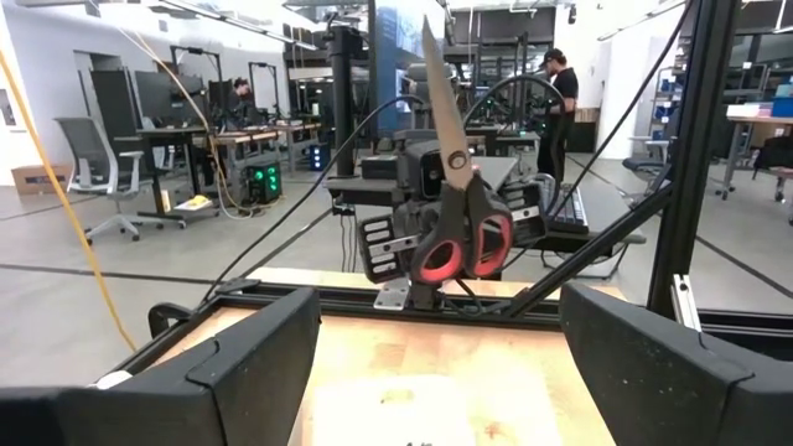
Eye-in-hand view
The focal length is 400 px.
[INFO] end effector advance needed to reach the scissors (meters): 0.153
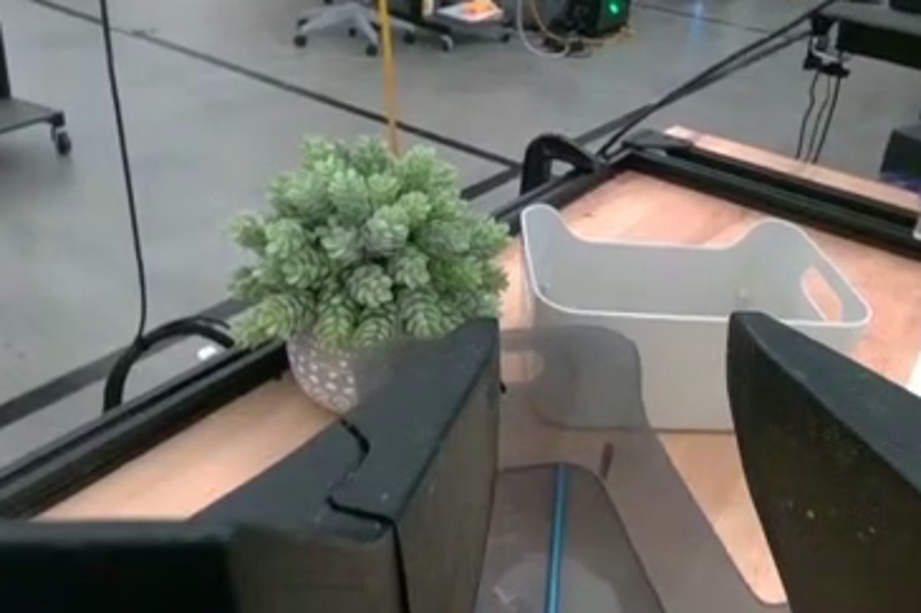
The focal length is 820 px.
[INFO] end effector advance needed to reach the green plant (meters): 0.268
